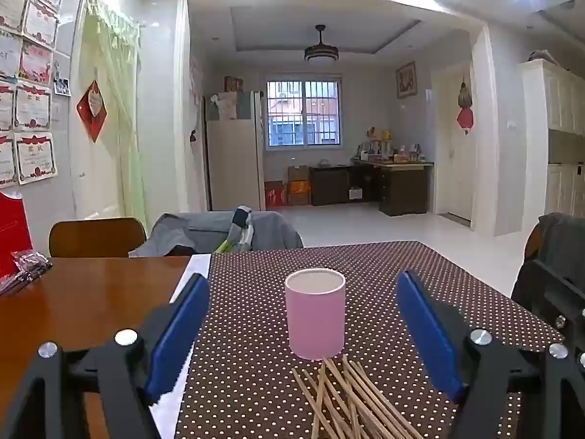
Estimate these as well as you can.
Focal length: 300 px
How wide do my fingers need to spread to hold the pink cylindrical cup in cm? 7.7 centimeters
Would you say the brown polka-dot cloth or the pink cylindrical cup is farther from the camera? The brown polka-dot cloth
